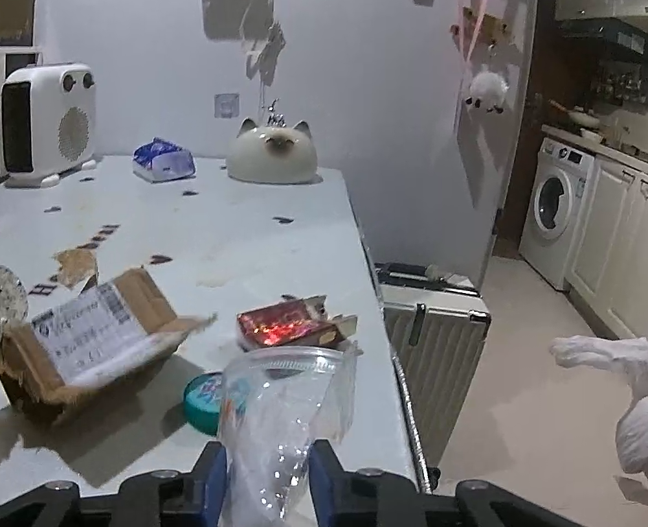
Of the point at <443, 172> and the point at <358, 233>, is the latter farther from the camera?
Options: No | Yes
No
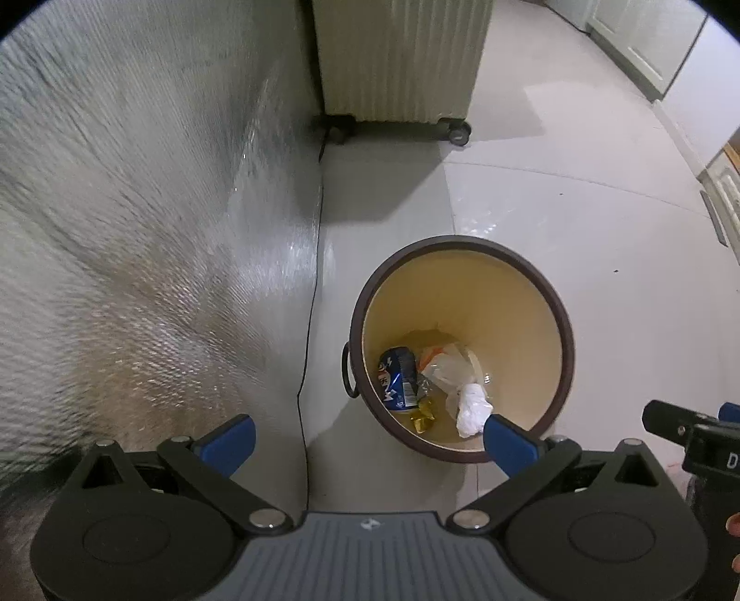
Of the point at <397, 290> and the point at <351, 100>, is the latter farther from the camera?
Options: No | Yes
Yes
